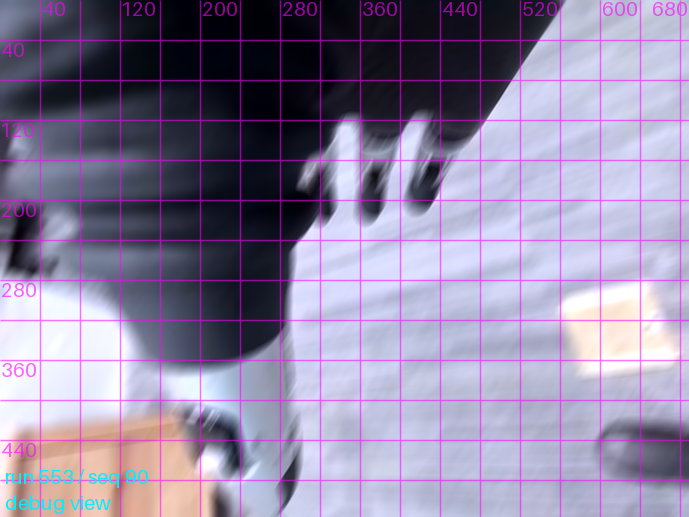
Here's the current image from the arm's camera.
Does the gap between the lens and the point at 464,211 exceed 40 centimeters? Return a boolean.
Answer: true
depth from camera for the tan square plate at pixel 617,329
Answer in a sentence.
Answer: From the lens, the tan square plate at pixel 617,329 is about 47.5 centimeters away.
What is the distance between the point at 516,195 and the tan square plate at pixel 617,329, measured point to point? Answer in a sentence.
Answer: A string stretched from the point at 516,195 to the tan square plate at pixel 617,329 would measure 26.9 centimeters.
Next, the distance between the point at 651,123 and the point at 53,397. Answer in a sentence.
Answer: As the crow flies, the point at 651,123 to the point at 53,397 is 155.6 centimeters.
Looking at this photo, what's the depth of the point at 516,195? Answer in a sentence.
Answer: From the viewpoint of this photo, the point at 516,195 is 59.6 centimeters away.
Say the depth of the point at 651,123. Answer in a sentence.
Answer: The depth of the point at 651,123 is 50.2 centimeters.
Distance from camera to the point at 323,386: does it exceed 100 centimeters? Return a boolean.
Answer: false
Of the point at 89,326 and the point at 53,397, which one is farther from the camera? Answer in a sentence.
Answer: For the point at 53,397 versus the point at 89,326, the deeper object is the point at 89,326.
